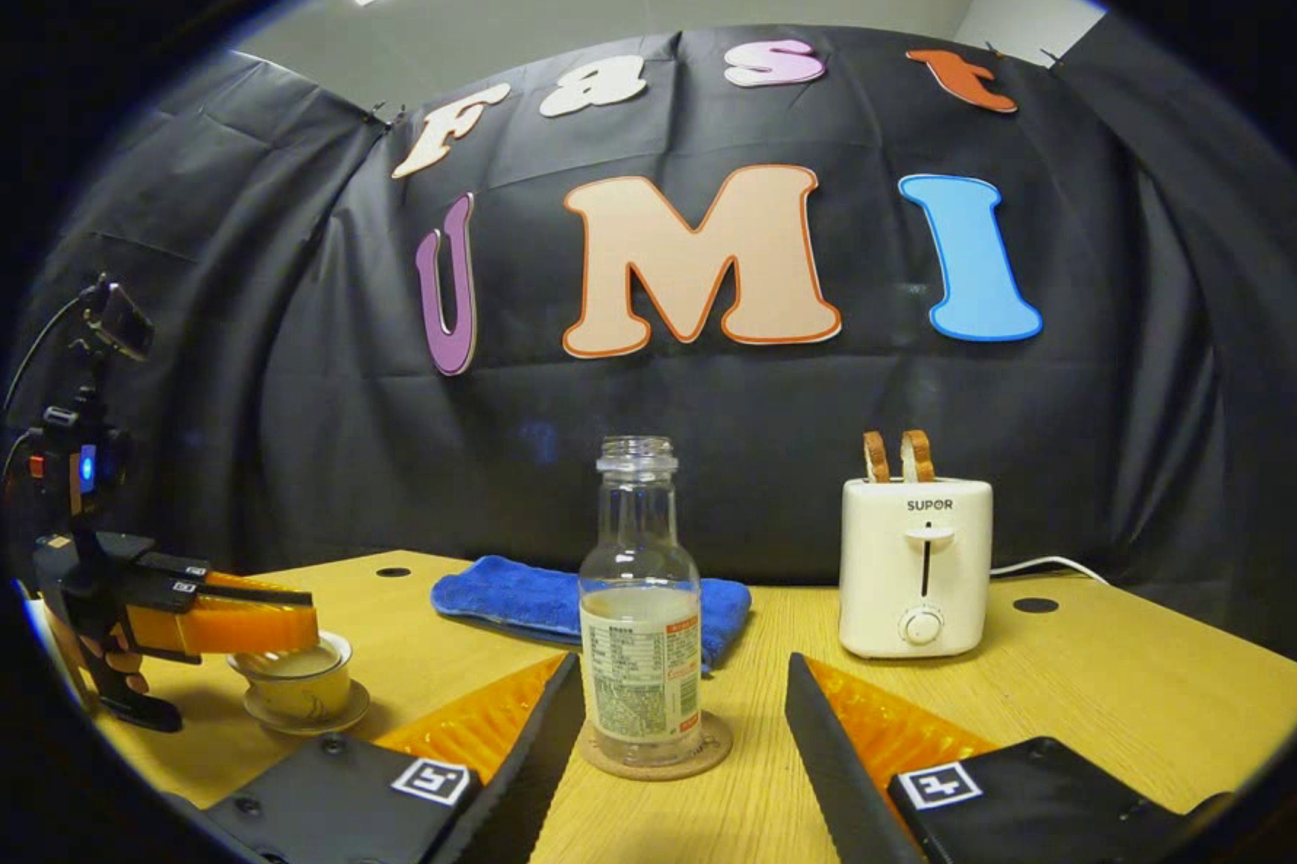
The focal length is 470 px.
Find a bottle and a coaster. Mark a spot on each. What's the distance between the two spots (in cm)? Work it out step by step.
Bottle: pixel (641, 627), depth ≈ 20.4 cm
Coaster: pixel (656, 756), depth ≈ 21.0 cm
Difference in the image plane ≈ 9.8 cm
Depth difference = 21.0 - 20.4 = 0.6 cm
Straight-line distance = √(difference in the image plane² + depth difference²) = √(9.8² + 0.6²) = 9.8 cm
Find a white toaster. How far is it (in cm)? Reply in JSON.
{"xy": [918, 568], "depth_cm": 32.7}
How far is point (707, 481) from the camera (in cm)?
62.1
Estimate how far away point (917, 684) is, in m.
0.297
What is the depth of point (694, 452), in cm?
62.1
